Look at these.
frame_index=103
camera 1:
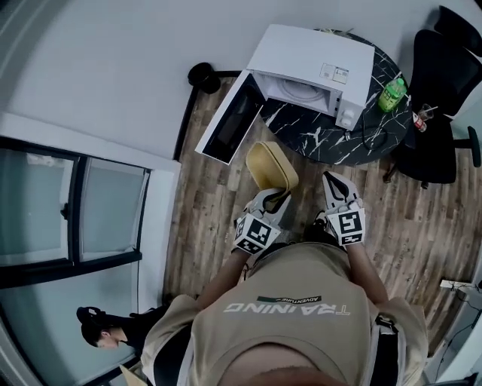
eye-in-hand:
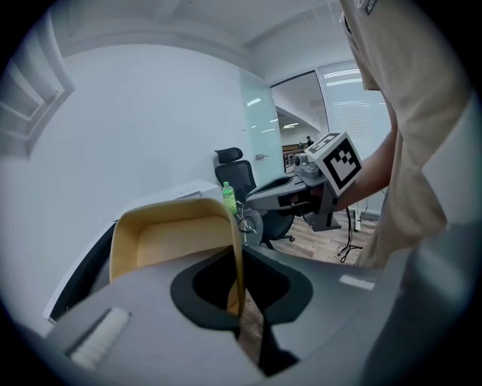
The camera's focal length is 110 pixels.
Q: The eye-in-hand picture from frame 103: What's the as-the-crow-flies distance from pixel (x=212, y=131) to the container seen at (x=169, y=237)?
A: 1265 mm
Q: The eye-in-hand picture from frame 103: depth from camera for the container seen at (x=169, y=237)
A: 134 mm
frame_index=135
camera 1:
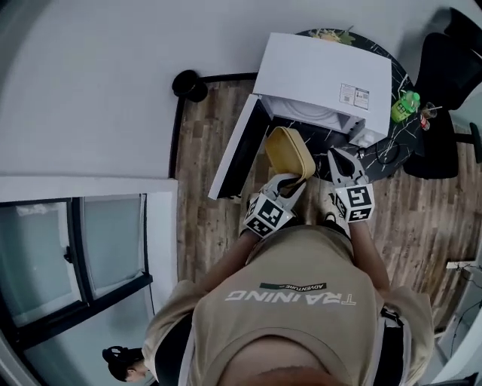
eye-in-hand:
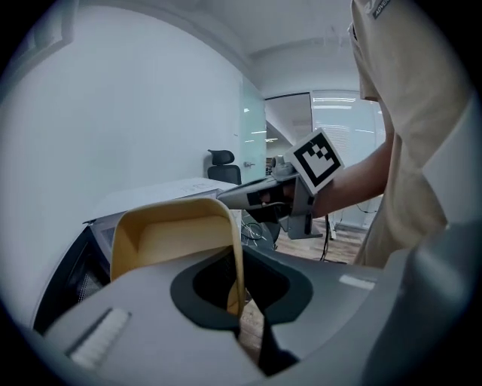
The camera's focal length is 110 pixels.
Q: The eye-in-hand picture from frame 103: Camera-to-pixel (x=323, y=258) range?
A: 968 mm
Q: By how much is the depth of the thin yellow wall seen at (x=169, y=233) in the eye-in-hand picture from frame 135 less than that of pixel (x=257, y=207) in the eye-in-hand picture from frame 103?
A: 61 mm
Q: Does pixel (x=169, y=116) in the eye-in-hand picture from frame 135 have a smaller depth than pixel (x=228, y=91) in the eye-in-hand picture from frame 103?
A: Yes
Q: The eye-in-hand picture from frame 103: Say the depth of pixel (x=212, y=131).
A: 1140 mm
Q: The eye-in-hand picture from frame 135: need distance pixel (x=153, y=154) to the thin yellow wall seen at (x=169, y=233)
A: 831 mm
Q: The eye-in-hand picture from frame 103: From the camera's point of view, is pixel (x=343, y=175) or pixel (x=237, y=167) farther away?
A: Pixel (x=237, y=167)
